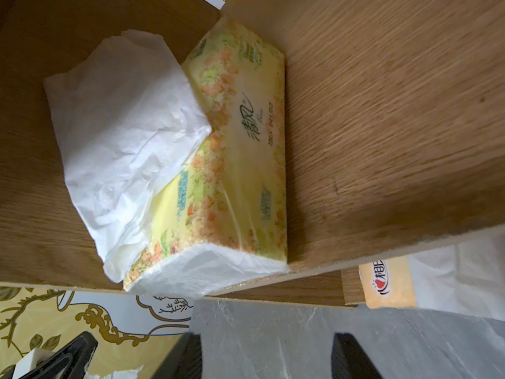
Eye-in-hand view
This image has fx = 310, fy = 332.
Image up/down needed from the gripper axis for the yellow floral tissue pack: Up.
